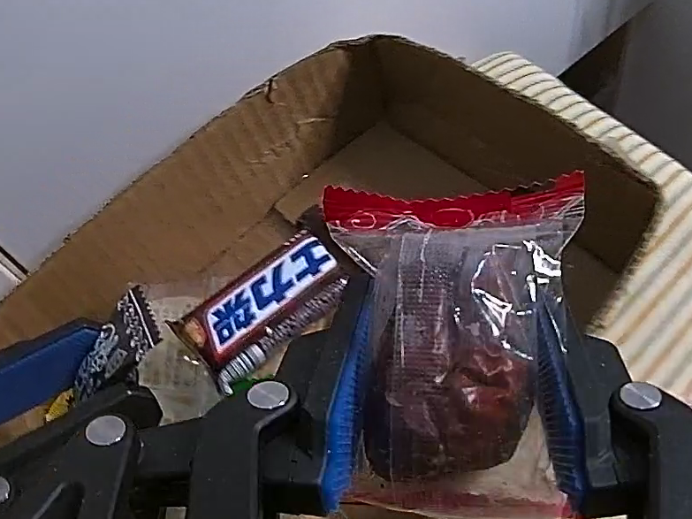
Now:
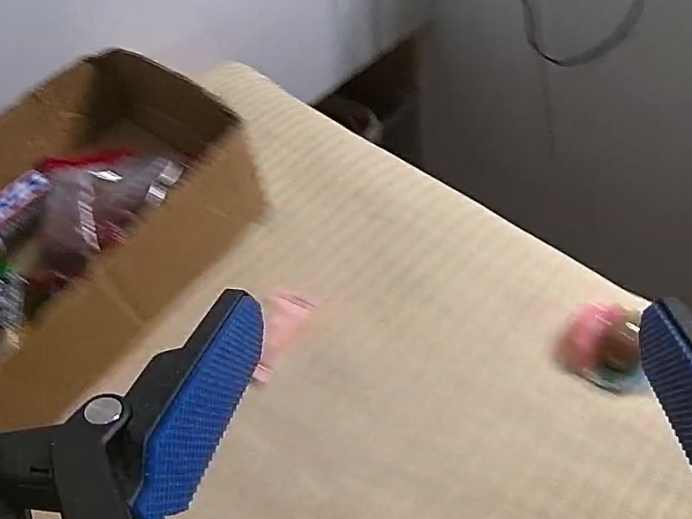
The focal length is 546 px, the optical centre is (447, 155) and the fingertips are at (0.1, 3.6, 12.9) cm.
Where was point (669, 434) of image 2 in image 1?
out of view
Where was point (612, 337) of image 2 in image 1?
out of view
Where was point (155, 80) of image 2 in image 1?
[461, 87]
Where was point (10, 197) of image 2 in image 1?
[276, 283]
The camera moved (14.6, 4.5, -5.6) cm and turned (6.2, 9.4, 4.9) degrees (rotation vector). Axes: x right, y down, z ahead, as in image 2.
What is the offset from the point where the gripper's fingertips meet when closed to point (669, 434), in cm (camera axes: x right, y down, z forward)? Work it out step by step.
In image 1: out of view, so can't triangulate
Depth ≈ 19.4 cm
Right of the camera ≈ 9.3 cm
Down from the camera ≈ 11.7 cm
From the fingertips = (right, down, depth) − fingertips = (9.3, 11.7, 19.4) − (0.1, 3.6, 12.9) = (9.2, 8.1, 6.5) cm
Between the fingers? no
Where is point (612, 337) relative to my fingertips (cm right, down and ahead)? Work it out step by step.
In image 1: out of view, so can't triangulate
Depth ≈ 22.0 cm
Right of the camera ≈ 7.2 cm
Down from the camera ≈ 7.9 cm
From the fingertips = (right, down, depth) − fingertips = (7.2, 7.9, 22.0) − (0.1, 3.6, 12.9) = (7.1, 4.3, 9.1) cm
Between the fingers? no
